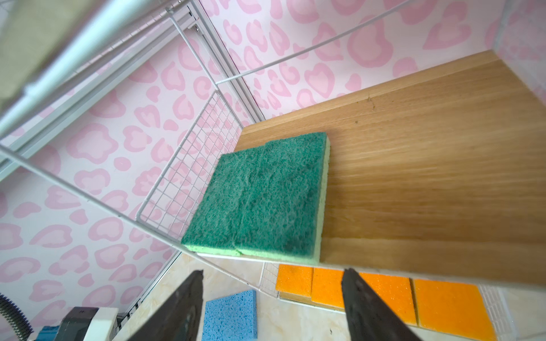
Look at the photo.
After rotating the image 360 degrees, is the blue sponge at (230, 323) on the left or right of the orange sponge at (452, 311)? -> left
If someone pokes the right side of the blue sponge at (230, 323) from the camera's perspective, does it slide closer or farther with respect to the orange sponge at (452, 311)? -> farther
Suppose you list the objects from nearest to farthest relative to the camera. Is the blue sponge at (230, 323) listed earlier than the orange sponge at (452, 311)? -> no
